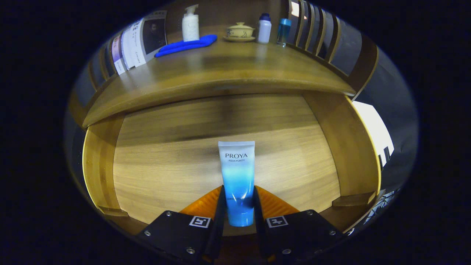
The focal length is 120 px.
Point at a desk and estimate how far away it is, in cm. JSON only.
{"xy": [220, 73], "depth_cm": 11.4}
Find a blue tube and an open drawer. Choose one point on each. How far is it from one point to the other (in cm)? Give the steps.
Blue tube: pixel (237, 176), depth ≈ 12.3 cm
Open drawer: pixel (154, 162), depth ≈ 17.5 cm
Gap in the image plane ≈ 15.0 cm
Depth gap = 17.5 - 12.3 = 5.2 cm
Total distance = √(gap in the image plane² + depth gap²) = √(15.0² + 5.2²) = 15.9 cm
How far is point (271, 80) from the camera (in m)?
0.112
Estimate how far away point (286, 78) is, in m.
0.115
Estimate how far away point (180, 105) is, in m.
0.243
